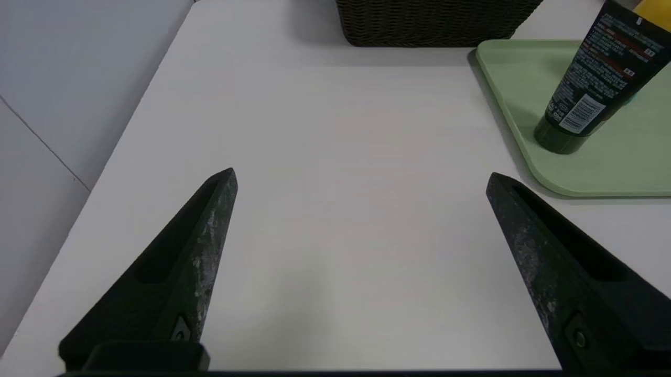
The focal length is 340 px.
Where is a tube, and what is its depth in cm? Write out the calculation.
Location: (592, 84)
Edge pixels: (574, 55), (637, 92)
Apparent size = sqrt((637 - 574)^2 + (92 - 55)^2) = 73 px
Real size ≈ 6.2 cm
Depth = focal length * real size / apparent size = 340 * 6.2 / 73 = 28.9 cm
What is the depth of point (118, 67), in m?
0.377
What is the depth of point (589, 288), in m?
0.072
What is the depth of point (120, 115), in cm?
38.2
